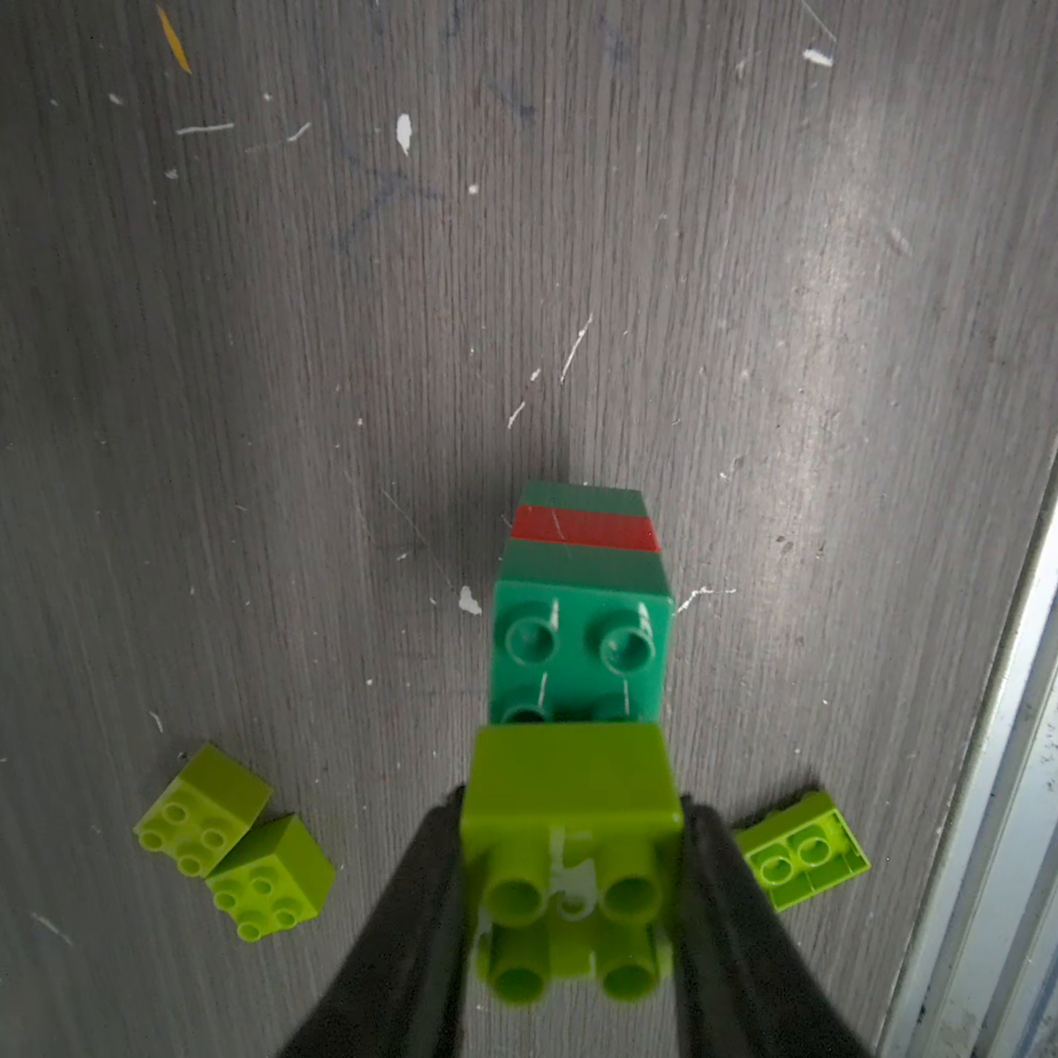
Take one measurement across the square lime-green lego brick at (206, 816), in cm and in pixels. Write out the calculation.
True size ~ 3.1 cm
Edges: (169, 785), (237, 841)
Size in pixels = sqrt((237 - 169)**2 + (841 - 785)**2) = 88 px
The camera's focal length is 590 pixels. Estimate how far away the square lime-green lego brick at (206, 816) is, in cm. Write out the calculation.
Depth = focal length * true size / size in pixels = 590 * 3.1 / 88 = 20.8 cm
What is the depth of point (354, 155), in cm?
16.9
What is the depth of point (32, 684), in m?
0.222
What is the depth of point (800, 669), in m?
0.218
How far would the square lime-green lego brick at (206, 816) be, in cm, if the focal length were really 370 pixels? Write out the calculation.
Depth = focal length * true size / size in pixels = 370 * 3.1 / 88 = 13.0 cm
